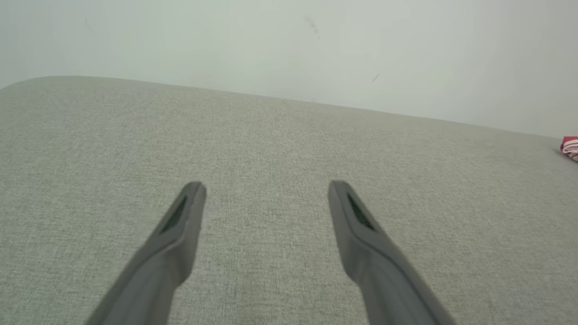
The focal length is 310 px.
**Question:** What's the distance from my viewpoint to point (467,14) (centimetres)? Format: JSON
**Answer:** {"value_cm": 59}

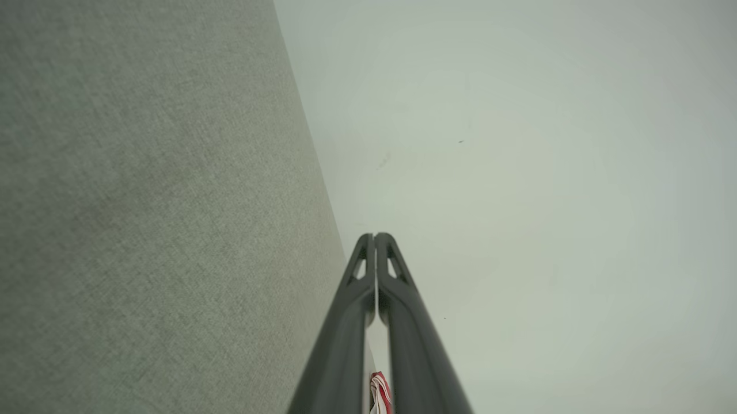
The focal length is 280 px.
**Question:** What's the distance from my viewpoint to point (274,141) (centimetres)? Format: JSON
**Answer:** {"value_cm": 25}

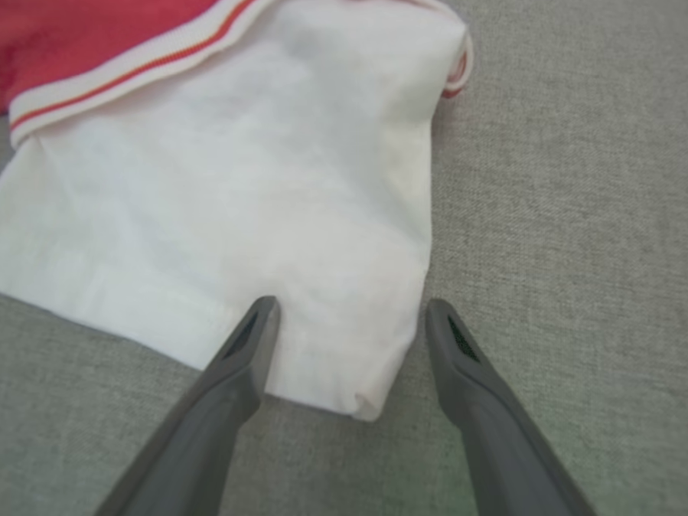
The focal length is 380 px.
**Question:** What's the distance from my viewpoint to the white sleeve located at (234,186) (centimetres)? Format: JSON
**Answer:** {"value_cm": 11}

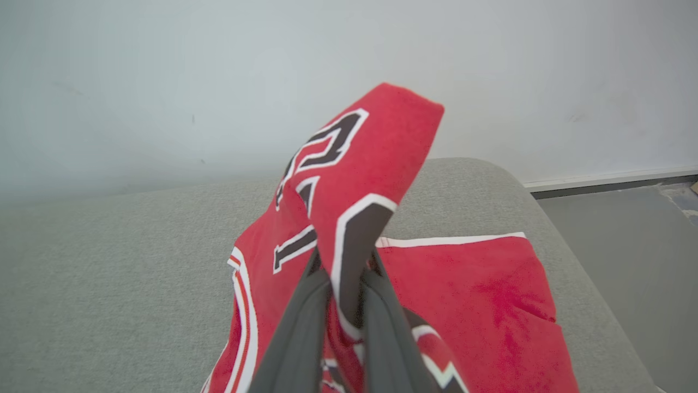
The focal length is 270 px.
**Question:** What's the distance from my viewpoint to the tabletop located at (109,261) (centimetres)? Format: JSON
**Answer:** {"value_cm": 29}

